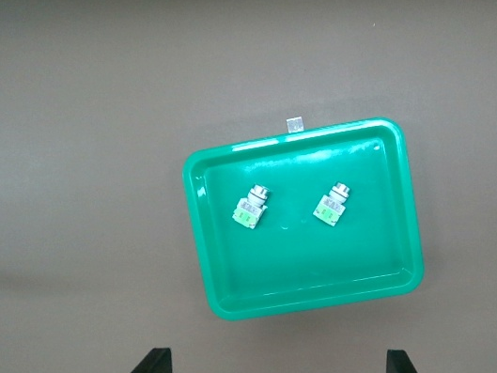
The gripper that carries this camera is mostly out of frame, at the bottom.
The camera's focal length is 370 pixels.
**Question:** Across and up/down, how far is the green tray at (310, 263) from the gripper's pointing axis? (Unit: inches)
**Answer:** 0.8 inches right; 1.7 inches down.

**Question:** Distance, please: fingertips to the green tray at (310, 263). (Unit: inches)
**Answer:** About 16.3 inches.

